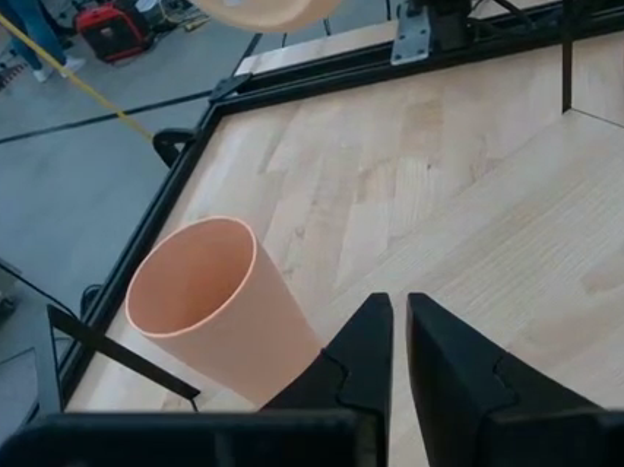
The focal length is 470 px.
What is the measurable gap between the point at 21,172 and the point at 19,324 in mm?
1518

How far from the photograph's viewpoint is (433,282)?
0.341 meters

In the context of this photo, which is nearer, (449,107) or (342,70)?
(449,107)

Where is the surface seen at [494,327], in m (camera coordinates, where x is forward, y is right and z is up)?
(0.298, 0.119, -0.062)

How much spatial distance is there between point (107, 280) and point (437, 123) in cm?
41.2

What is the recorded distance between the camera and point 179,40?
154.15 inches

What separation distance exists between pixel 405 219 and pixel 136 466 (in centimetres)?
43.2

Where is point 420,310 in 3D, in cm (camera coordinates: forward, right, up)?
(9.3, 2.2, -1.5)

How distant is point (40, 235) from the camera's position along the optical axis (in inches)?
99.31

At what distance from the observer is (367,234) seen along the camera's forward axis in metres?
0.462

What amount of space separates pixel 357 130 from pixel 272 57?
12.05 inches

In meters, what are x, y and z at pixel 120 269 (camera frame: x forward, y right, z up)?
(0.551, -0.213, -0.040)

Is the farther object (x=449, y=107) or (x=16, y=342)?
(x=16, y=342)

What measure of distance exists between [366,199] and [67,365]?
1.101ft

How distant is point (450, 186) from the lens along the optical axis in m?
0.461

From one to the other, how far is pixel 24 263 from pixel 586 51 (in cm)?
255.7

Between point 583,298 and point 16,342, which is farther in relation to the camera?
point 16,342

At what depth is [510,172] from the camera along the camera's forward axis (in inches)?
15.00

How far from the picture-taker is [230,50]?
338.2 cm

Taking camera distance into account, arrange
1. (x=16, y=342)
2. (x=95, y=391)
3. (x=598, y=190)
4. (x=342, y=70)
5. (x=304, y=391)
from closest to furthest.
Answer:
(x=304, y=391) < (x=598, y=190) < (x=95, y=391) < (x=342, y=70) < (x=16, y=342)

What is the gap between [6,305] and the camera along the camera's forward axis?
219.0cm

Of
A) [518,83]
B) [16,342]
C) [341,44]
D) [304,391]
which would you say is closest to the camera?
[304,391]

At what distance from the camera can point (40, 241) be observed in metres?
2.486
